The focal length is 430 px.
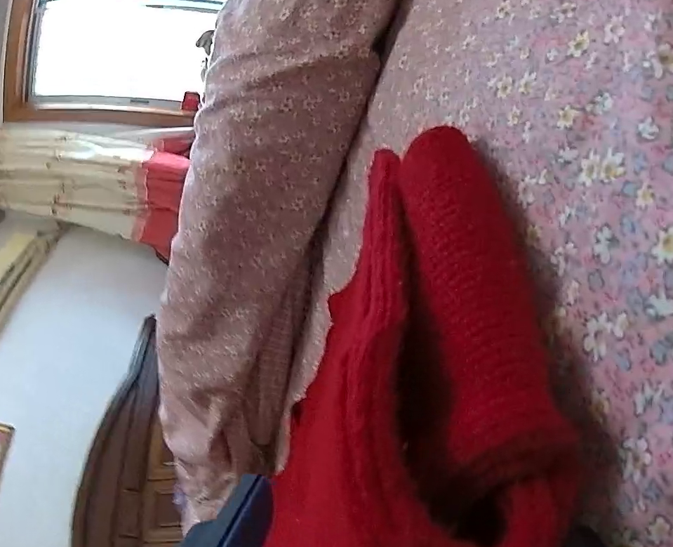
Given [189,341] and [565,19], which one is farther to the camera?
[189,341]

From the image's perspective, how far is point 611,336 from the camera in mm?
86

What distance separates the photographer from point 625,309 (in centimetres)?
8.4

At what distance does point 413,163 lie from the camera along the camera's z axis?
15.4 centimetres

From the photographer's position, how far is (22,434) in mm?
1438

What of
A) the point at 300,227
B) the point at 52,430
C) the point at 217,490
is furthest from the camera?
the point at 52,430

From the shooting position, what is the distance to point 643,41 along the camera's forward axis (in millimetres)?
85

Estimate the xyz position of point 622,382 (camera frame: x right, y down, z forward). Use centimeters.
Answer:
(6.4, 2.2, 7.9)

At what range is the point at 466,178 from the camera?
0.137 meters

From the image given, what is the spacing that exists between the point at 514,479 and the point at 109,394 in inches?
81.72

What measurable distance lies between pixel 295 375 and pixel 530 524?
0.428 m

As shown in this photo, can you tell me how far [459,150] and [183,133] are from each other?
252.1 centimetres

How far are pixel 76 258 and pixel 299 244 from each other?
254.6 cm

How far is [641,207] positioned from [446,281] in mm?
55

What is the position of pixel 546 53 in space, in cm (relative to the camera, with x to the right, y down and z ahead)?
(7.2, -8.6, 13.0)

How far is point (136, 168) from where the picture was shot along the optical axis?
2231mm

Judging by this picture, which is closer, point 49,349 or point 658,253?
point 658,253

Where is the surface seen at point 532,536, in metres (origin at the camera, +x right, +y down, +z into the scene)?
(0.039, 0.051, 0.067)

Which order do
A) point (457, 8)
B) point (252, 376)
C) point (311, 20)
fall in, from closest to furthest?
point (457, 8)
point (311, 20)
point (252, 376)

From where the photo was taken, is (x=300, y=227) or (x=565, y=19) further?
(x=300, y=227)

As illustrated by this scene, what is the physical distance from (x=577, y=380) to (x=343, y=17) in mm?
354

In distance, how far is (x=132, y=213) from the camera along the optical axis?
246.1cm

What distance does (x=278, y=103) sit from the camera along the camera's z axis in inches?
14.53
